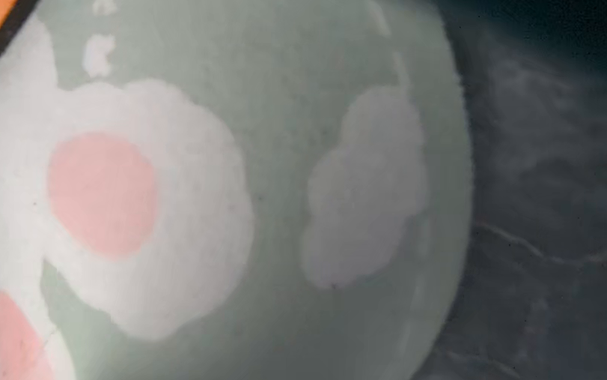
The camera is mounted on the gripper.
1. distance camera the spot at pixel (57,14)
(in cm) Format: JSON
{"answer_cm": 7.9}
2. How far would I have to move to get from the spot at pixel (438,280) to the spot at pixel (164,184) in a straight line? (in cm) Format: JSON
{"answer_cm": 4.7}
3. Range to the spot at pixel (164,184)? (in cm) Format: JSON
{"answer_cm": 8.5}
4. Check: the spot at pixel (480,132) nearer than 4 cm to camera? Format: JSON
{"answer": false}
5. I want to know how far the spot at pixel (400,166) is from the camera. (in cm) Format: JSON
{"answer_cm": 8.4}
